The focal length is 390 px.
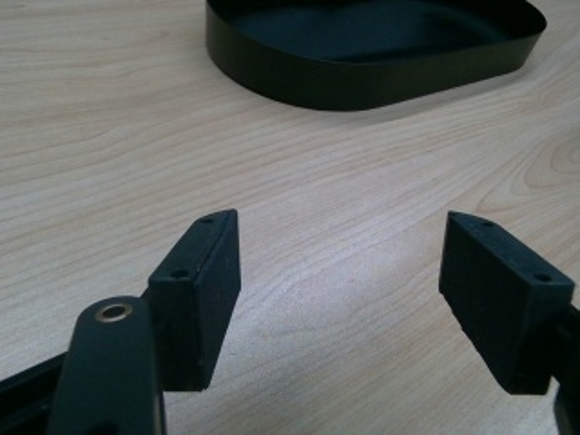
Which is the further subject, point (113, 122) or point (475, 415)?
point (113, 122)

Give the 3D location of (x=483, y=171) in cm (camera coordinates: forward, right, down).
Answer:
(21.7, 10.9, -2.6)

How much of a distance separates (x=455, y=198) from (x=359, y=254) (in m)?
0.069

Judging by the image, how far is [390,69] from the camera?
8.98 inches

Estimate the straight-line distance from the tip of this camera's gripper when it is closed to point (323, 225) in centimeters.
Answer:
6.2

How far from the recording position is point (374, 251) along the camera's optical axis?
0.557 feet

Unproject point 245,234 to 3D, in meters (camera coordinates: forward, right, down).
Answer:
(0.166, -0.018, 0.007)

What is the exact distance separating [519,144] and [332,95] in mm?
123

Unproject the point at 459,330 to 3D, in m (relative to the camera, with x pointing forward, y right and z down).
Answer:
(0.149, 0.065, 0.044)

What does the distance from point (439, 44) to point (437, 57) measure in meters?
0.099

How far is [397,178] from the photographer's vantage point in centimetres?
20.3

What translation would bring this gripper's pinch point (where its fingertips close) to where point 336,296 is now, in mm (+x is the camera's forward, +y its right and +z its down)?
(39, 4, 23)

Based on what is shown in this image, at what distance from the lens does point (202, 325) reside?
0.238 feet

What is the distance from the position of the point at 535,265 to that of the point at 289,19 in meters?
0.293

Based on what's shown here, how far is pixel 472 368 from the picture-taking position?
0.139 metres

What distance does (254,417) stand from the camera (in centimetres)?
12.0

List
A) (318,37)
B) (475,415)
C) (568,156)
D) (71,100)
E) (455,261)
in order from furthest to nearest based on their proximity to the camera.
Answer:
1. (318,37)
2. (568,156)
3. (71,100)
4. (475,415)
5. (455,261)

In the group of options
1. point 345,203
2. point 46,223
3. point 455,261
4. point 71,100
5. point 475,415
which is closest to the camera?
point 455,261

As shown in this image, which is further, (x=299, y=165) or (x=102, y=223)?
(x=299, y=165)

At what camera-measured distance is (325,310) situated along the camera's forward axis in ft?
0.483

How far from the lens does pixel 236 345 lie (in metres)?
0.134

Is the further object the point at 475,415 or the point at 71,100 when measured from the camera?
the point at 71,100

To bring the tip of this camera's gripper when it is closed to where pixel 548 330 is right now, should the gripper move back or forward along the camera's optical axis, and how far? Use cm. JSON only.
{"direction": "back", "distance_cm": 4.5}

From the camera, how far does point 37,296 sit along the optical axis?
0.450 ft

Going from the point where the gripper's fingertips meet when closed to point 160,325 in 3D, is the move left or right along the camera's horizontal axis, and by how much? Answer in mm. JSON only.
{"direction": "left", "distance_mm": 37}

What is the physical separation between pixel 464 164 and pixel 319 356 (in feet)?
0.478

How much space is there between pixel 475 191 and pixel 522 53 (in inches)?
6.63
